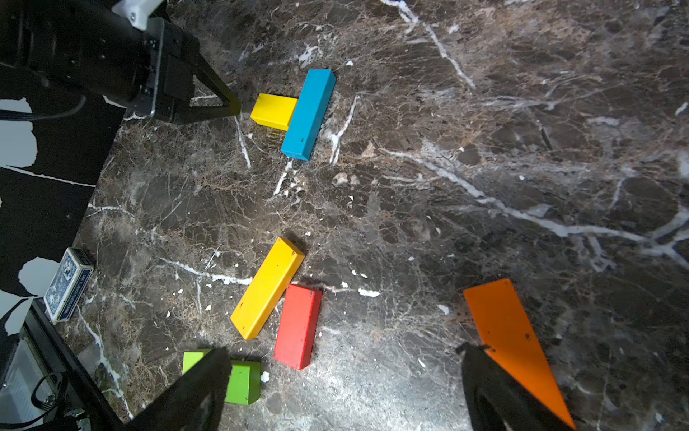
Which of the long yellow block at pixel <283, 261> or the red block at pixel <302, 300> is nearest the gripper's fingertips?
The red block.
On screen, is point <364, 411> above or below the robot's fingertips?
Below.
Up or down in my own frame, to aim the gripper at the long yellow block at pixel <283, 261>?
Down.
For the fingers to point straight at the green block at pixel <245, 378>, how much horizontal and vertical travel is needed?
Left 8.8 cm, down 12.7 cm.
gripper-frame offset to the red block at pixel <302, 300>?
Left 3.5 cm, down 6.2 cm, forward 9.6 cm.
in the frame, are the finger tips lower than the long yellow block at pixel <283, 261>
Yes.
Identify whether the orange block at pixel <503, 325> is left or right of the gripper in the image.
Right.
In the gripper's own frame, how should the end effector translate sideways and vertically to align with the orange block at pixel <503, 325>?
Right 10.0 cm, down 3.3 cm.
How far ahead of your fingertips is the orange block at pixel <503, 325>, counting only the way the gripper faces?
4.5 cm.
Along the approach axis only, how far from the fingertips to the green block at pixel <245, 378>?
7.3 cm.
